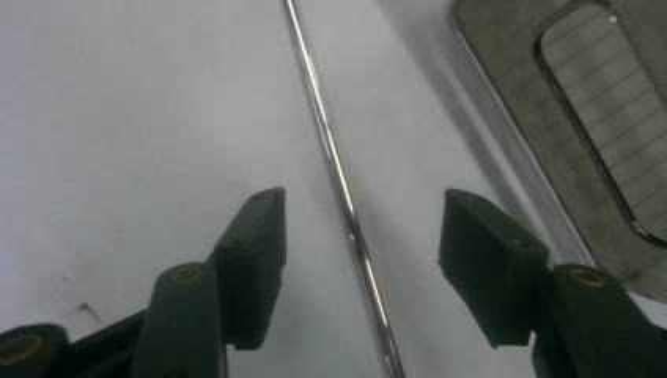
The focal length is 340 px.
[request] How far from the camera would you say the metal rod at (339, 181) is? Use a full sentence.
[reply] The range from the camera to the metal rod at (339, 181) is 14.6 centimetres.
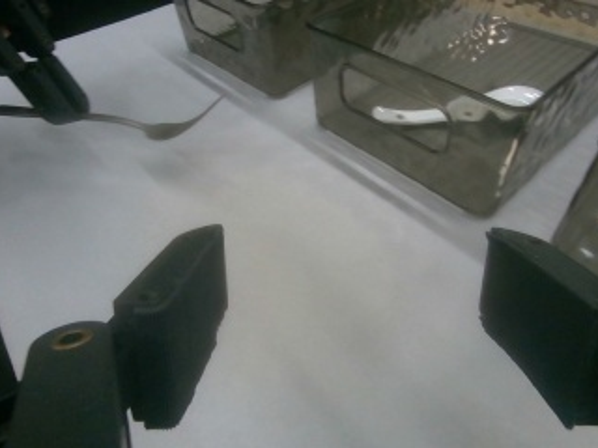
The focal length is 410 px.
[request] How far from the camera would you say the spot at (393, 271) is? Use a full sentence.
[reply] The range from the camera to the spot at (393, 271) is 21.9 centimetres.
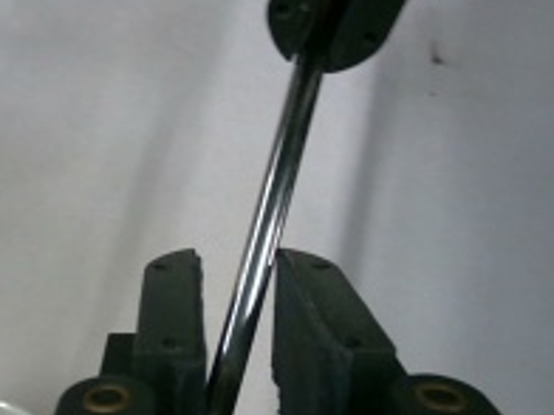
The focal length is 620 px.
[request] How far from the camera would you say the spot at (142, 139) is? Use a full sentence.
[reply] The range from the camera to the spot at (142, 139) is 19.8 centimetres.
